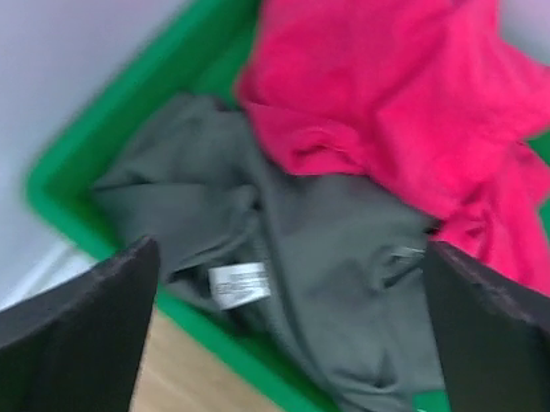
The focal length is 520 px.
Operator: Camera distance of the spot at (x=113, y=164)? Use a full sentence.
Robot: From where the picture was taken, the spot at (x=113, y=164) is about 33.6 centimeters away.
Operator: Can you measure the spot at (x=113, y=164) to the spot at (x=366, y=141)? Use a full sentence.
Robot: The 3D distance between the spot at (x=113, y=164) and the spot at (x=366, y=141) comes to 16.0 centimeters.
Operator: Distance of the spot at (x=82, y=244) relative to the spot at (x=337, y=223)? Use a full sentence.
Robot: The spot at (x=337, y=223) and the spot at (x=82, y=244) are 14.1 centimeters apart.
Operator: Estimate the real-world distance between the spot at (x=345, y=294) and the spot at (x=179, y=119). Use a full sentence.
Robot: The distance from the spot at (x=345, y=294) to the spot at (x=179, y=119) is 15.2 centimeters.
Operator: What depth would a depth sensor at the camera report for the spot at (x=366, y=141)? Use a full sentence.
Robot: By my estimate, the spot at (x=366, y=141) is 31.2 centimeters from the camera.
